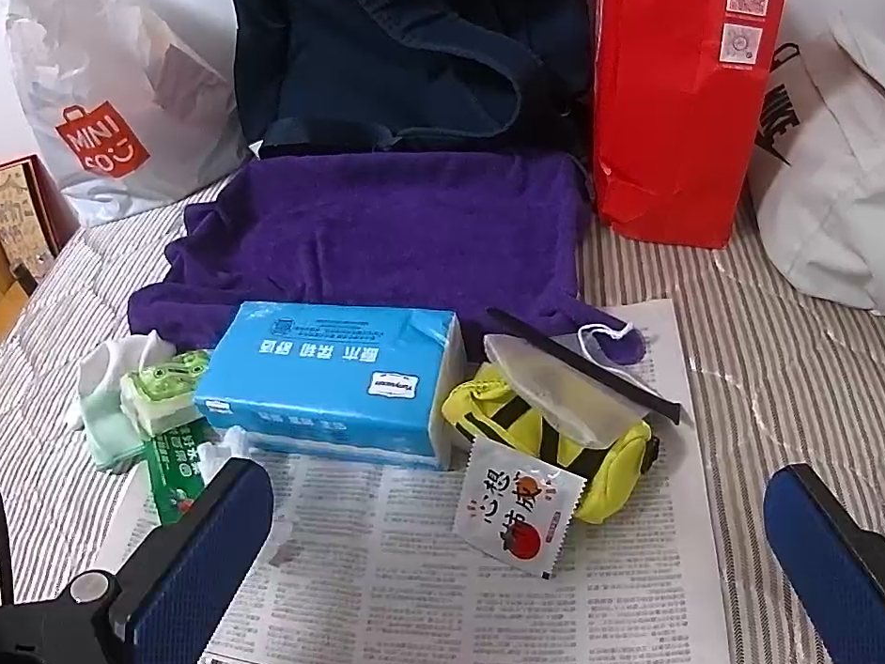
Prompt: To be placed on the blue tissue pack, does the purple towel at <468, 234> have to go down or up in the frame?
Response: down

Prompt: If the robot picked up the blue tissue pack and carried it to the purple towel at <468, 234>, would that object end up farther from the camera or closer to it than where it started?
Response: farther

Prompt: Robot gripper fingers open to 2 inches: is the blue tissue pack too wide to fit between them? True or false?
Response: true

